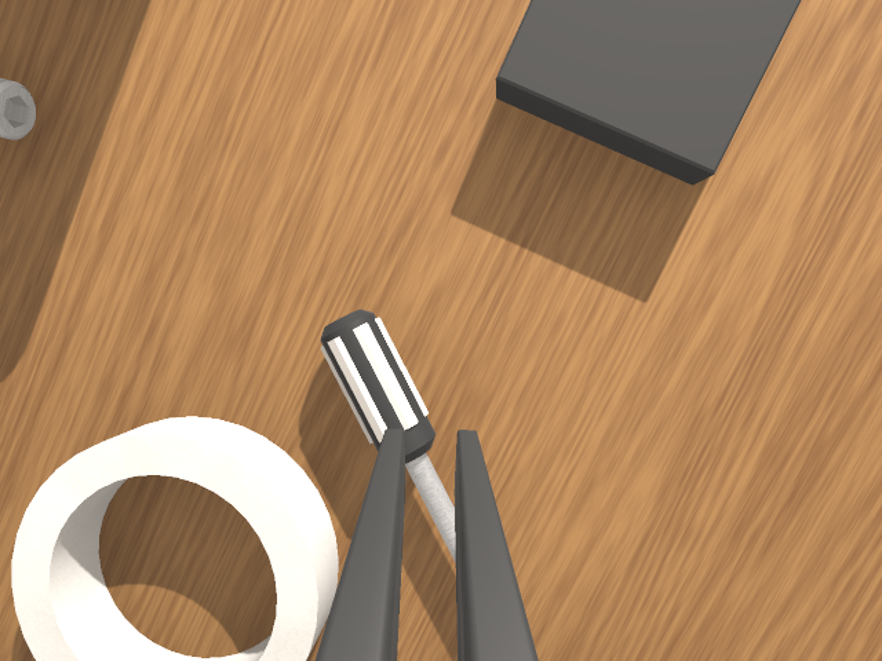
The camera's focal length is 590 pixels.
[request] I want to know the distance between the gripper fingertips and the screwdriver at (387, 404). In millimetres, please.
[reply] 80 millimetres
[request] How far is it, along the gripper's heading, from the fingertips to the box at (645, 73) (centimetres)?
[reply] 10.7 centimetres
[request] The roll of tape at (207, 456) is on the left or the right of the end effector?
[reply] left
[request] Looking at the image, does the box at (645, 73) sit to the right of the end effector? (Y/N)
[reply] Y
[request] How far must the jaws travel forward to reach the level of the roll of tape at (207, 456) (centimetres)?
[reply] 5.5 centimetres
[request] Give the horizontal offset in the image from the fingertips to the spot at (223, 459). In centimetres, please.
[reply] left: 6.5 centimetres
